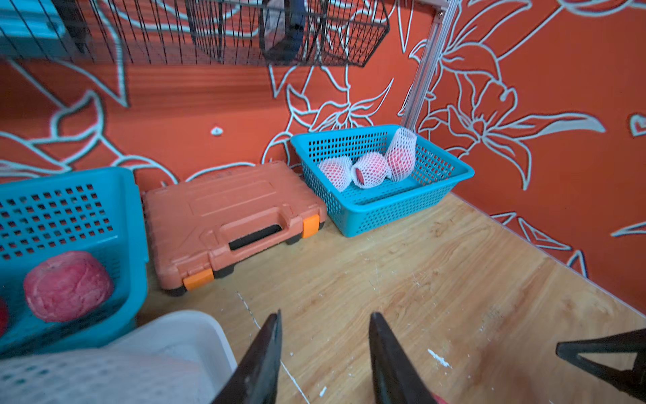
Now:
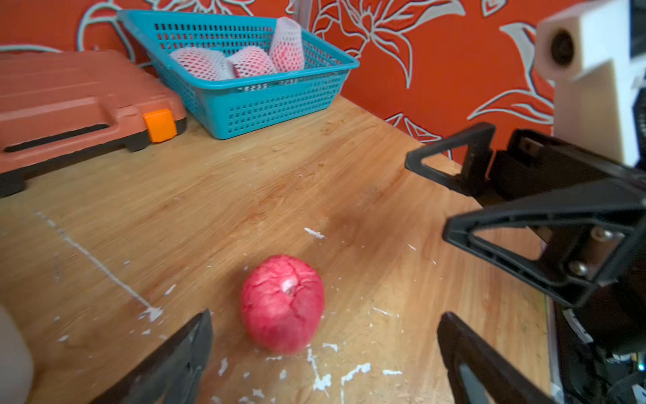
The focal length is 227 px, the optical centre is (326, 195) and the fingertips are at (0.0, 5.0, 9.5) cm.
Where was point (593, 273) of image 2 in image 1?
out of view
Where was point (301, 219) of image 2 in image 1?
[423, 338]
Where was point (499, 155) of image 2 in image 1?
out of view
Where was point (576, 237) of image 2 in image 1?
out of view
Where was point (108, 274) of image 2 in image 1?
[281, 363]
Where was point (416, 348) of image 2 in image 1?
out of view
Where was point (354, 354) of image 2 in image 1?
out of view
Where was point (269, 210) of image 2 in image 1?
[393, 321]
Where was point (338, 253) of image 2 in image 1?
[466, 391]
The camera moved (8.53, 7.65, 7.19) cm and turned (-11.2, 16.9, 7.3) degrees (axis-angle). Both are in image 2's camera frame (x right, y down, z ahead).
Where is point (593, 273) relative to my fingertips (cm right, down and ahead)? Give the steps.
Match in image 1: out of view, so can't triangulate
Depth by eye ≈ 12.2 cm
Right of the camera ≈ 14.4 cm
Down from the camera ≈ 4.0 cm
From the fingertips = (right, down, depth) − fingertips = (14.4, 4.0, 12.2) − (0.0, 5.0, 9.5) = (14.4, -1.0, 2.7) cm
Between the fingers? no
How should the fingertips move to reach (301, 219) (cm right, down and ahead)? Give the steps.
Match in image 1: (423, 338)
Lens distortion: small
Without the rotation = (423, 338) rotated by (11.2, -16.9, -7.3) degrees = (358, 267)
Parallax in x = 358 − 301 = 57 px
Pixels from centre = 358 − 326 = 32 px
Depth = (focal length × move right − pixels from centre × move ahead) ÷ parallax = (227 × 8.53 − 32 × 7.19) ÷ 57 = (1936.31 − 230.08) ÷ 57 = 1706.23 ÷ 57 = 29.9 cm
Right of the camera ≈ -3.4 cm
Down from the camera ≈ 3.0 cm
From the fingertips = (right, down, depth) − fingertips = (-3.4, 3.0, 29.9) − (0.0, 5.0, 9.5) = (-3.4, -2.0, 20.4) cm
Between the fingers? no
